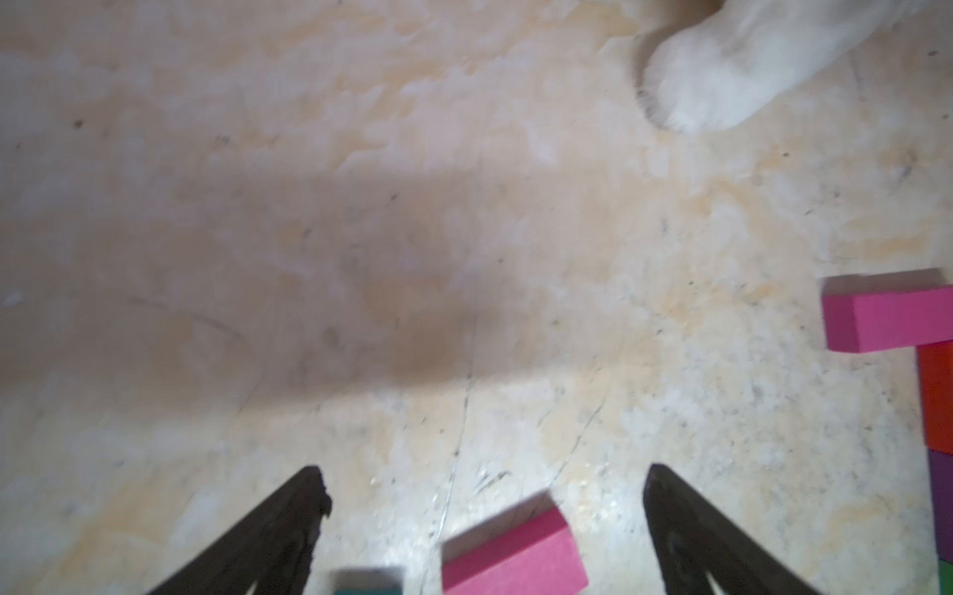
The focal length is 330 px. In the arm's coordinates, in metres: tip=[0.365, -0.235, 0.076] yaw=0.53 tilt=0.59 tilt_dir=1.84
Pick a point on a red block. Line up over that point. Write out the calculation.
Red block: at (531, 563)
Where the gripper would land: (457, 421)
Offset right in the picture ≈ 0.032 m
Offset up in the picture ≈ -0.055 m
Picture right, in the arm's axes = (cos(yaw), sin(yaw)) = (cos(0.53), sin(0.53)) = (0.863, 0.506)
Picture up, in the arm's axes = (-sin(yaw), cos(yaw)) = (-0.506, 0.863)
Move = offset right × picture right + offset up × picture up = 0.032 × (0.863, 0.506) + (-0.055) × (-0.506, 0.863) = (0.055, -0.031) m
Goal = tip + move = (0.365, -0.235) + (0.055, -0.031) = (0.420, -0.266) m
Length of the move = √(0.055² + (-0.031)²) = 0.063 m
Lined up before moving (within 0.02 m)? 0.063 ≥ 0.02, so no
